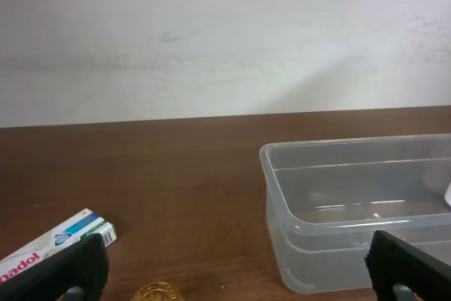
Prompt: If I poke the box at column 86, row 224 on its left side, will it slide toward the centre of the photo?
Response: Yes.

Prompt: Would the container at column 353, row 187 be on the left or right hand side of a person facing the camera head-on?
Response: Left.

